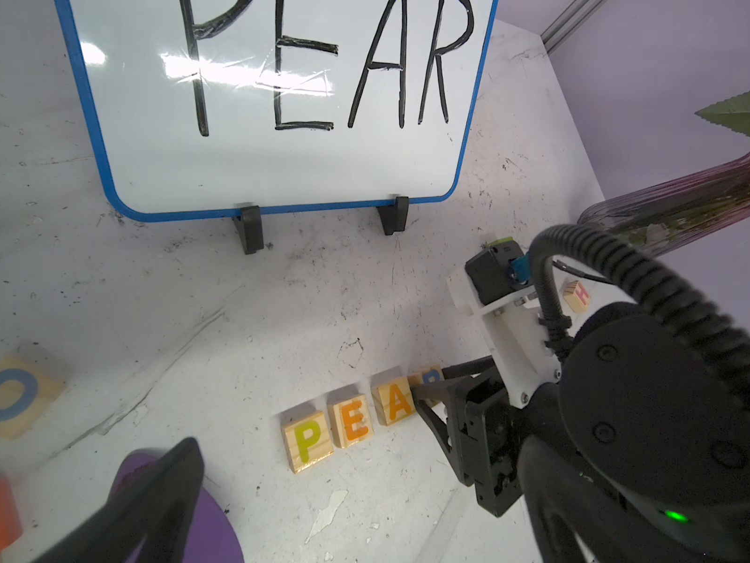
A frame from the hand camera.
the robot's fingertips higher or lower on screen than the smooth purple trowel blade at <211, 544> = higher
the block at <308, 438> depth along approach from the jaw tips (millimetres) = 89
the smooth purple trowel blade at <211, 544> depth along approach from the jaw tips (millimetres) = 31
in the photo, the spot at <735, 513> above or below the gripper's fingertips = below
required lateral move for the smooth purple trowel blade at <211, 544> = left
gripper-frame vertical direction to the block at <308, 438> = down
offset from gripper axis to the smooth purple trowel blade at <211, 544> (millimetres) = 85 left; 114 down
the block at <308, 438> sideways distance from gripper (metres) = 0.040 left
